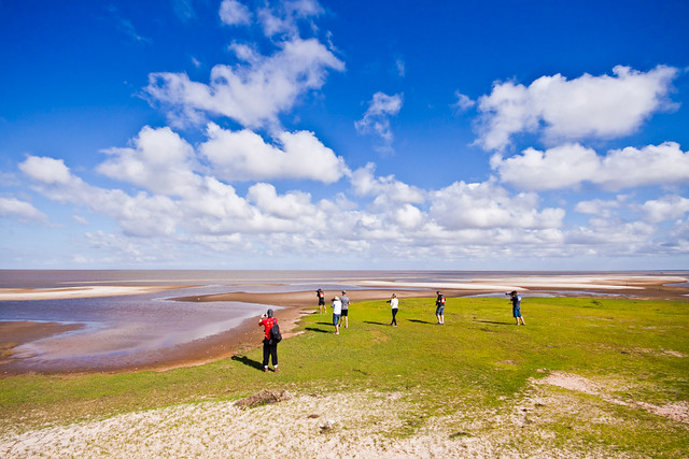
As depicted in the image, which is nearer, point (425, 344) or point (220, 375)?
point (220, 375)

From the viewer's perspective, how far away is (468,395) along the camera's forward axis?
46.7 ft

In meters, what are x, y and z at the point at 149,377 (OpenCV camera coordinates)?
(-10.18, 7.74, 18.38)

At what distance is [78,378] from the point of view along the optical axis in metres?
19.1

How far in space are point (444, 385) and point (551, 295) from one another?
212 feet

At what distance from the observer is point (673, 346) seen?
21516 millimetres

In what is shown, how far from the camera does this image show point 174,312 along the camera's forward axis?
47031mm

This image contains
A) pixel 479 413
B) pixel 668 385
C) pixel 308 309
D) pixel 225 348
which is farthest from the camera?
pixel 308 309

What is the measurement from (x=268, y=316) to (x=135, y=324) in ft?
88.6

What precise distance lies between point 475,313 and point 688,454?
29.5 metres

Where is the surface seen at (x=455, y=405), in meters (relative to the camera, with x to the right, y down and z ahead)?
(4.17, 6.61, 13.20)

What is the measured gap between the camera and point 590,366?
705 inches

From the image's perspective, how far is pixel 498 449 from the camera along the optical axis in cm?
1005

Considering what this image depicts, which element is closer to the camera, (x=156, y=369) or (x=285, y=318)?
(x=156, y=369)

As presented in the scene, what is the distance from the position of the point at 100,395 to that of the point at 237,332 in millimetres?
16640

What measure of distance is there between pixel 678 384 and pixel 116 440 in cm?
2179

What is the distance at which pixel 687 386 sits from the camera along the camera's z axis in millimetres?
14586

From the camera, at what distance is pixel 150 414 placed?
1327 cm

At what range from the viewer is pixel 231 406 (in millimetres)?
13680

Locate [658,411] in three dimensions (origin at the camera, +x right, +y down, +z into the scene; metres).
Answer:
(10.89, 6.32, 12.24)

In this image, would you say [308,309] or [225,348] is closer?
[225,348]

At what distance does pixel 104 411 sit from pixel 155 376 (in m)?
4.65

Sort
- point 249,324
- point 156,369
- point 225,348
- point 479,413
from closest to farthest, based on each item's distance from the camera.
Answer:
point 479,413, point 156,369, point 225,348, point 249,324
